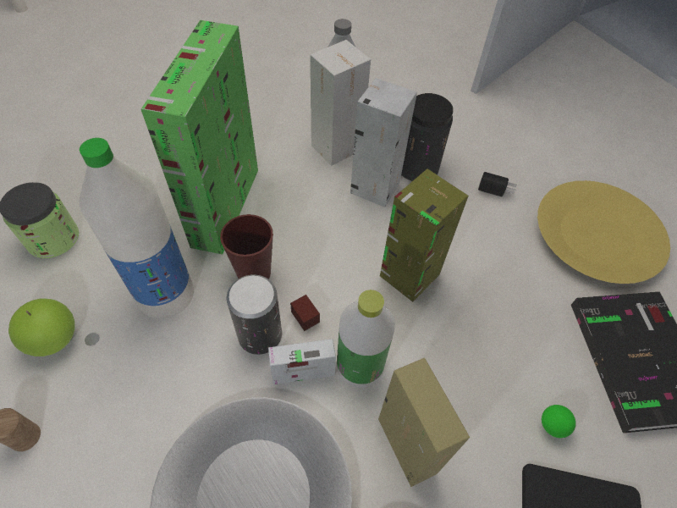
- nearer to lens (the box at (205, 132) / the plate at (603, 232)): box
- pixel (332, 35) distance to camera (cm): 121.5
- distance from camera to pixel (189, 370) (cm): 73.3
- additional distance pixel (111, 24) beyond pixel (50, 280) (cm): 40.1
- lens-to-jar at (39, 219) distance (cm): 76.4
